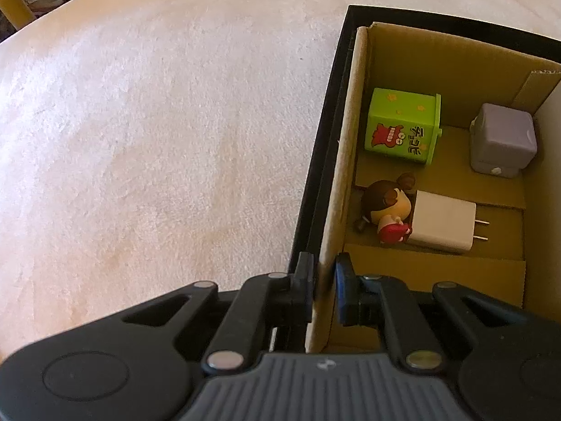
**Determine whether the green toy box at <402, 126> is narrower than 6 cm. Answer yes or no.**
Yes.

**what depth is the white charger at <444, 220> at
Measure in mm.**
220 mm.

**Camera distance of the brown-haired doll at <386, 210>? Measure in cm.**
22.0 cm.

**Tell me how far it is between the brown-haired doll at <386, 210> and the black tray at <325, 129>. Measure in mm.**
80 mm.

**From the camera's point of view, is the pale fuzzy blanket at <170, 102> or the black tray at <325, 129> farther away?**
The pale fuzzy blanket.

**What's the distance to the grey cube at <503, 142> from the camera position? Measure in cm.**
21.4 cm.

